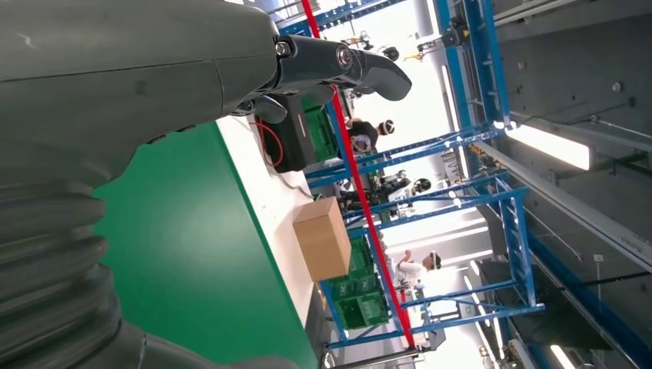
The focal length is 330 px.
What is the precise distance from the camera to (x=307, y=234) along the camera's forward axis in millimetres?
975
